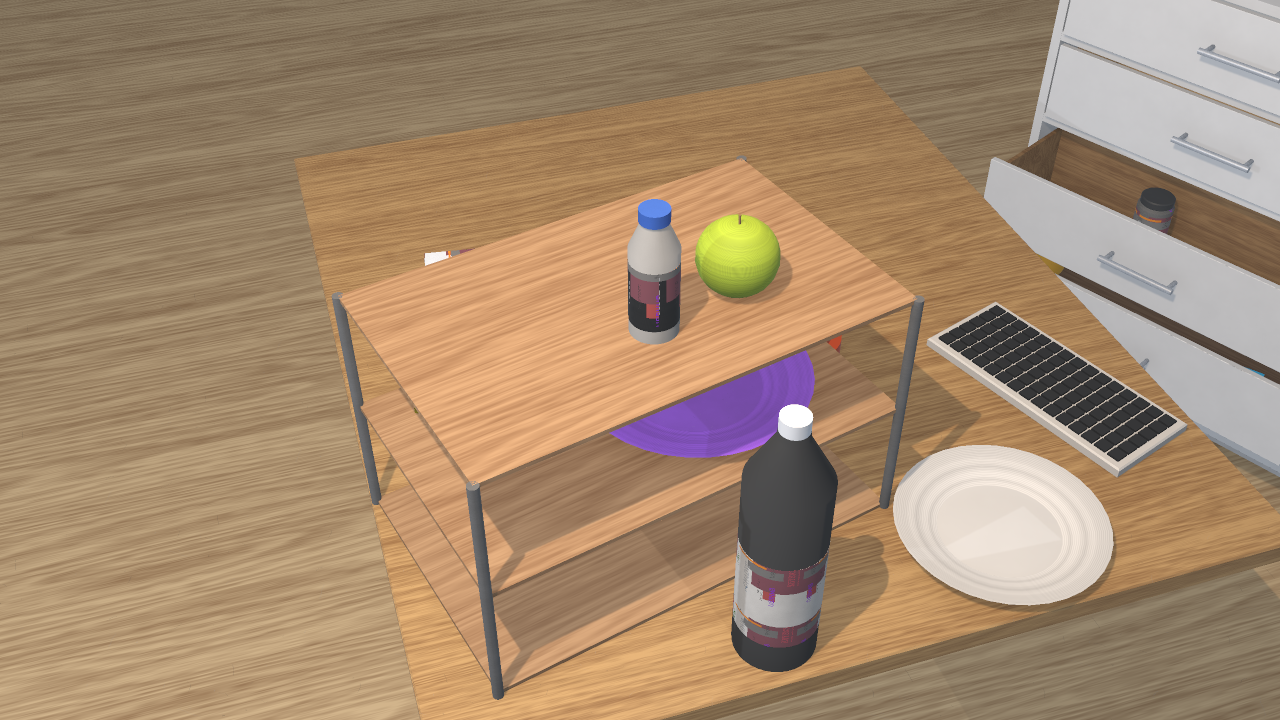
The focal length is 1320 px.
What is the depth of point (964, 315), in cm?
175.8
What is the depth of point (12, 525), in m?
2.420
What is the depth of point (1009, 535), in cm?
145.5
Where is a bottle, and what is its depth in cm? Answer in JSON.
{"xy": [783, 546], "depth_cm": 120.0}
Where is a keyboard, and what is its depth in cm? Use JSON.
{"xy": [1058, 388], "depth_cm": 162.1}
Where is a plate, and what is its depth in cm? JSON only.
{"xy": [1003, 525], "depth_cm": 146.7}
